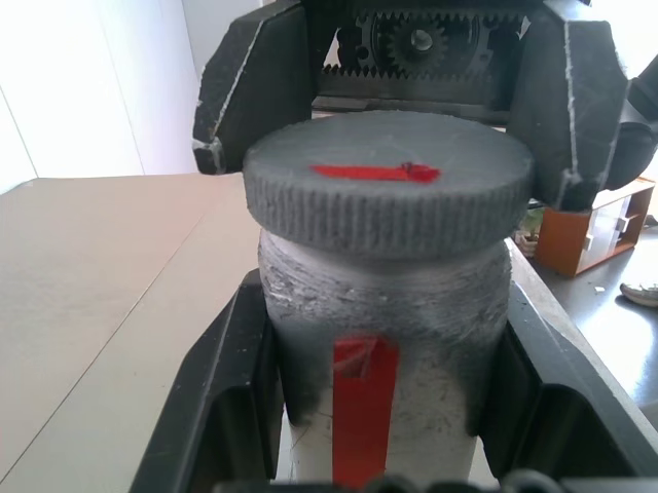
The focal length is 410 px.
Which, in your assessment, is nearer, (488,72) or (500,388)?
(500,388)

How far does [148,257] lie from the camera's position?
0.455 m

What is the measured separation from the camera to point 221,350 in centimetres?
6.4

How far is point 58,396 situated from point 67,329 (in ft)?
0.272

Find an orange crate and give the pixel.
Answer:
(591, 220)

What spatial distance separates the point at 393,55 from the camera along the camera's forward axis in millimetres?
107

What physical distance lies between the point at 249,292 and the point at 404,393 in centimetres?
3.3

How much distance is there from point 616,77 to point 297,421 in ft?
0.258

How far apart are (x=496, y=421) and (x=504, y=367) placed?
0.036ft

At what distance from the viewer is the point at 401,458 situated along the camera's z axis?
7.2 cm

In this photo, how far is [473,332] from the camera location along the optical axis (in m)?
0.062

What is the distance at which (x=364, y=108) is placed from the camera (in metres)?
0.114

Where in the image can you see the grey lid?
(386,185)

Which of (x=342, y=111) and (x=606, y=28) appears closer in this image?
(x=606, y=28)

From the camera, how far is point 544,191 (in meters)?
0.062

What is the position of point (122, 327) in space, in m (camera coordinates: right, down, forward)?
(-0.181, 0.069, 0.351)

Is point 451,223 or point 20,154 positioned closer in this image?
point 451,223

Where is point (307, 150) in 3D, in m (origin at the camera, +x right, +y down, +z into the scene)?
(-0.003, -0.015, 0.063)

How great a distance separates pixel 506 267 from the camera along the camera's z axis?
0.064 m
